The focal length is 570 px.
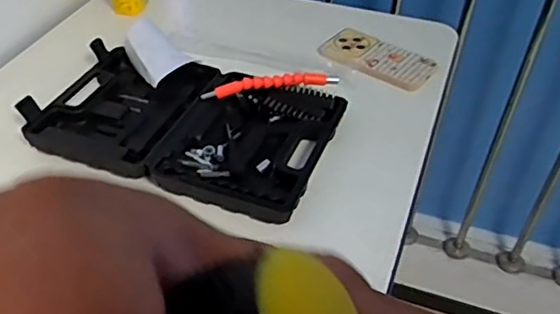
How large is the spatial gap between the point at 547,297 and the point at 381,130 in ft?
2.57

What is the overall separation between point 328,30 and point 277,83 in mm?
340

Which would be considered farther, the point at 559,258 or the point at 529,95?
the point at 559,258

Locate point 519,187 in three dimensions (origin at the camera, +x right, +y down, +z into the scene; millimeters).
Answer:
(564, 73, 1358)

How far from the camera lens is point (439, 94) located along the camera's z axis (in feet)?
2.75

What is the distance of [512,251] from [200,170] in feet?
3.42

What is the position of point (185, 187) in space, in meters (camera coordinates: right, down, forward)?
(-0.103, 0.034, 0.613)

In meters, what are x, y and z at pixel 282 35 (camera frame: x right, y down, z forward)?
(0.005, -0.223, 1.049)

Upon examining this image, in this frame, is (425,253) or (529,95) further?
(425,253)

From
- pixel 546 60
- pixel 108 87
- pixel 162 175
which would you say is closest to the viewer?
pixel 162 175

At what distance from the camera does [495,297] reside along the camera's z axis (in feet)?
4.63

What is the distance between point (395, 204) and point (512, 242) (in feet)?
2.04

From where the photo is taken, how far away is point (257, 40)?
1.07 metres

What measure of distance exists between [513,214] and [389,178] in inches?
24.65

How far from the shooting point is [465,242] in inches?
56.91

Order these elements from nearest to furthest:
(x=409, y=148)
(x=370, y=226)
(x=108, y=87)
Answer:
(x=108, y=87) → (x=409, y=148) → (x=370, y=226)

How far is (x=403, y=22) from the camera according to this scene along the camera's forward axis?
37.78 inches

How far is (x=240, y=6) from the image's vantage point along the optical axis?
1.05 meters

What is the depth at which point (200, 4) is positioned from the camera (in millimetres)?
1081

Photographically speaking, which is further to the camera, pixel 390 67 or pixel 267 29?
pixel 267 29

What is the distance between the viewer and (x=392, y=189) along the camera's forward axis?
941 millimetres

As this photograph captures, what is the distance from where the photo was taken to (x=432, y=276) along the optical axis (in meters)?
1.44

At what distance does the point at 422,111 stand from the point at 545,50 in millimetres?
419
